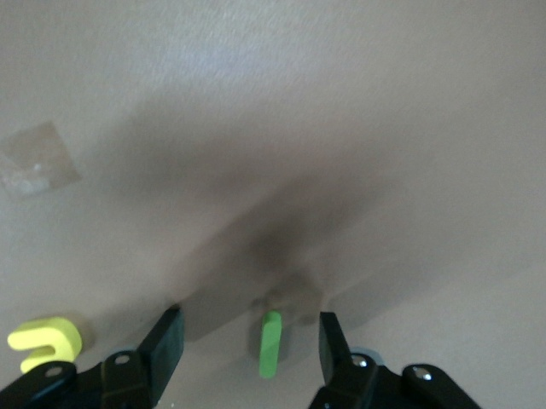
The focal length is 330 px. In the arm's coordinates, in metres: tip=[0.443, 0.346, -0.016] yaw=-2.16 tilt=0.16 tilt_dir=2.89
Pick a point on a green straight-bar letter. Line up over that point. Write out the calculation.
Green straight-bar letter: at (270, 343)
Where the gripper would land: (253, 325)
Gap right in the image ≈ 0.008 m
Gap up in the image ≈ -0.001 m
Image right, in the arm's axes = (cos(yaw), sin(yaw)) = (cos(-2.16), sin(-2.16)) = (-0.556, -0.831)
Image up, in the arm's axes = (-sin(yaw), cos(yaw)) = (0.831, -0.556)
Move = gap right × image right + gap up × image up = 0.008 × (-0.556, -0.831) + (-0.001) × (0.831, -0.556) = (-0.005, -0.006) m
New position = tip + move = (0.443, 0.346) + (-0.005, -0.006) = (0.438, 0.340) m
Distance to move = √((-0.005)² + (-0.006)²) = 0.008 m
Lined up before moving (within 0.02 m)? 0.008 < 0.02, so yes
